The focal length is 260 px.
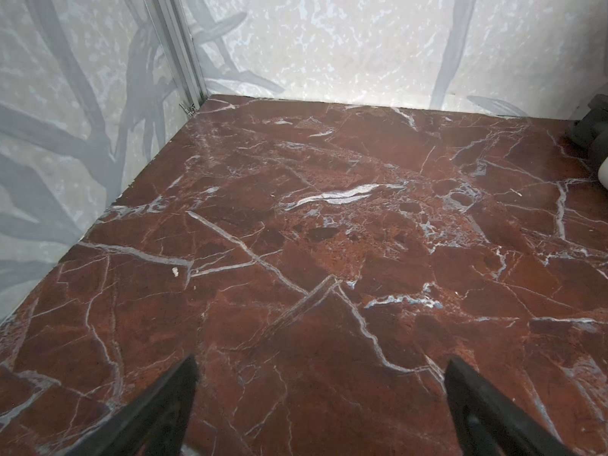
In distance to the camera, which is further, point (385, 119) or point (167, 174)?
point (385, 119)

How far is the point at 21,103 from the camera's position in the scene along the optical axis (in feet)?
0.797

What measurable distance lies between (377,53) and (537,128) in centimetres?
23.5

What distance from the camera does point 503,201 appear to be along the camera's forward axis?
23.9cm

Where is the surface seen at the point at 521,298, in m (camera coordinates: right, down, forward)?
(0.160, 0.048, 0.178)

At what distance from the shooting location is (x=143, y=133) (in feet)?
1.209

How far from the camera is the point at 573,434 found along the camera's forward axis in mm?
129

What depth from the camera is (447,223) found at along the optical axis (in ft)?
0.740

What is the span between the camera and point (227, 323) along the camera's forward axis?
18.1 cm

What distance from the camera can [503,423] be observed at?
0.061 metres

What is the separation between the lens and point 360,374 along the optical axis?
6.12 inches

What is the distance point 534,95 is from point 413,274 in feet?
1.202

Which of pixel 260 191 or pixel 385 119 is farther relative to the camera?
pixel 385 119

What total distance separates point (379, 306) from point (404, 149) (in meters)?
0.195

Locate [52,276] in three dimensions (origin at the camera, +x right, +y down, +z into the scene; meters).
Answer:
(-0.196, 0.035, 0.214)

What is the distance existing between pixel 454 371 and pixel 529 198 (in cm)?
24.2

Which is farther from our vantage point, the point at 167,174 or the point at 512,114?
the point at 512,114

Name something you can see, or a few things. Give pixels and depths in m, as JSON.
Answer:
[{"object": "back wall", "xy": [351, 51], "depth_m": 0.366}]
